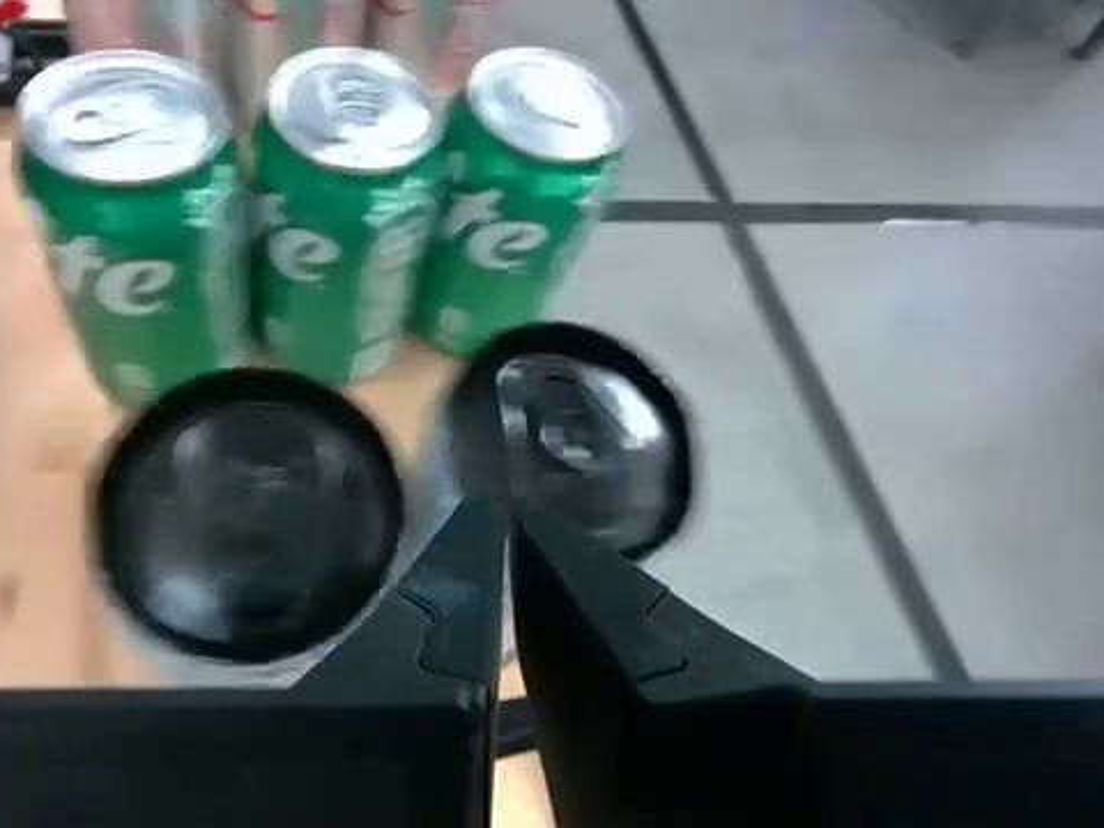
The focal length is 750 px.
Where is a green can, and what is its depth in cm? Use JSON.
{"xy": [127, 157], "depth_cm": 20.7}
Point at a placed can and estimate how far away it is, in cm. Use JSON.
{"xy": [562, 433], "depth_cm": 15.1}
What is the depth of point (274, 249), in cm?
24.5
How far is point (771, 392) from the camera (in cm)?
165.9
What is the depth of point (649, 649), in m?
0.063
